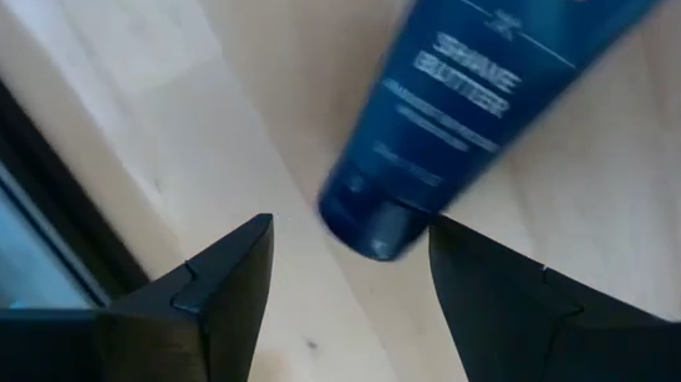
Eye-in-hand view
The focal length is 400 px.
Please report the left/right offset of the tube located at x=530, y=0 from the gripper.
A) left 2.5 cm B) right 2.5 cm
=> B
